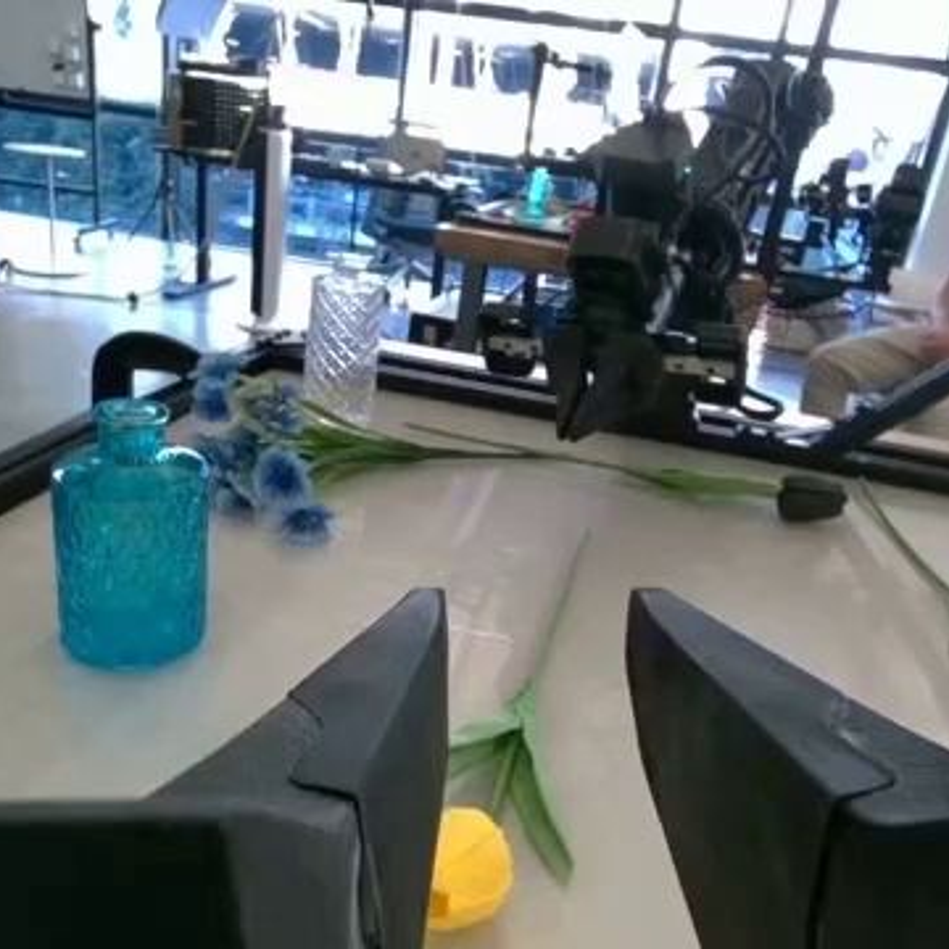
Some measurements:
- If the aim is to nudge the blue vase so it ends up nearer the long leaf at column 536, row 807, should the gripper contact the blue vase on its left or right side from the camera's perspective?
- left
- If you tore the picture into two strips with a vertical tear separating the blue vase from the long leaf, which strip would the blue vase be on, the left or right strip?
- left
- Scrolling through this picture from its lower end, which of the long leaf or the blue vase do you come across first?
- the long leaf
